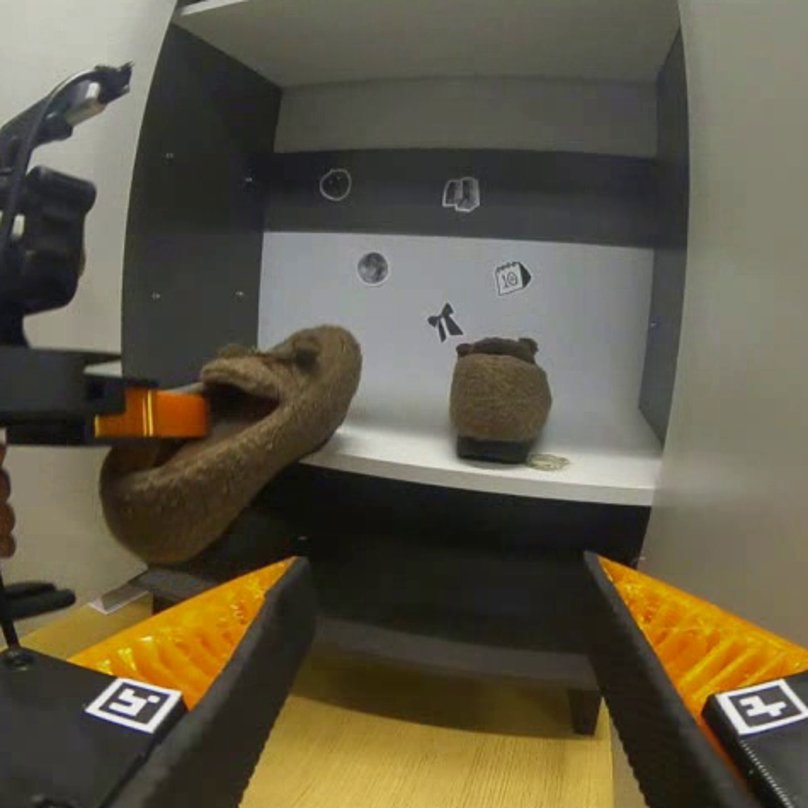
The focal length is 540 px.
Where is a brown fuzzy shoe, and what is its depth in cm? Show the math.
Pixel: (495, 392)
Edge pixels: (449, 400), (550, 400)
Size in the image = 550 - 449 = 101 px
True size ~ 7.6 cm
Distance from the camera = focal length * true size / size in the image = 540 * 7.6 / 101 = 40.6 cm
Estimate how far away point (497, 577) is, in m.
0.510
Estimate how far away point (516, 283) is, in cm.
62.9
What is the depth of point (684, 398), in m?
0.314
